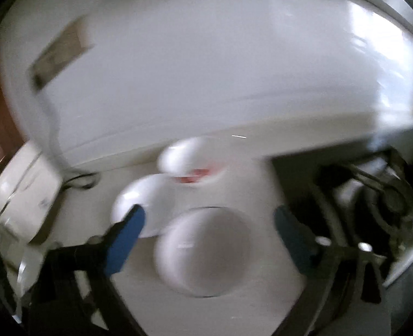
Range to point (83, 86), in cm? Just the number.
28.4
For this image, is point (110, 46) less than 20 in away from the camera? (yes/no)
Yes
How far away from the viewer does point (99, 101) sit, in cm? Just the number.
31.7
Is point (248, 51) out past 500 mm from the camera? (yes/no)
No
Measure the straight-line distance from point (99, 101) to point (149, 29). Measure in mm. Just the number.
203
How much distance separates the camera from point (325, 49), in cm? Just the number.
23.8
